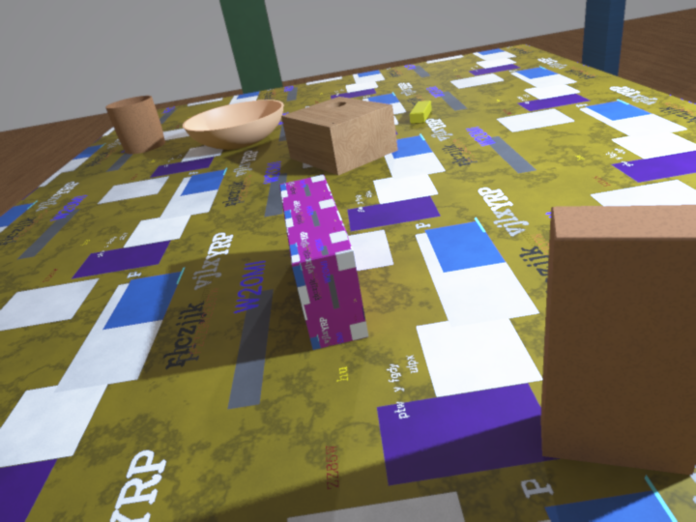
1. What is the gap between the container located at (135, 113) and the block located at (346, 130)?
29.8 cm
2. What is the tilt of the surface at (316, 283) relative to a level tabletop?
90 deg
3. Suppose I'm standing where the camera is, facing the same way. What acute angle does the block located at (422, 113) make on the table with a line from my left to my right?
72 deg
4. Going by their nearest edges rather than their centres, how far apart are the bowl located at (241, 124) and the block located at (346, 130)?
7.5 cm
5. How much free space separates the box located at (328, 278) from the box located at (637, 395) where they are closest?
12.0 cm
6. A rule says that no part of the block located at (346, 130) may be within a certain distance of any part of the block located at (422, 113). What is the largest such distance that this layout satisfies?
8.8 cm
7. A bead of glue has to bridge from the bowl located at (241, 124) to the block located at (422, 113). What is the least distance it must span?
19.7 cm
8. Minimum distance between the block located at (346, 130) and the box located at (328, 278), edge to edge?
17.9 cm
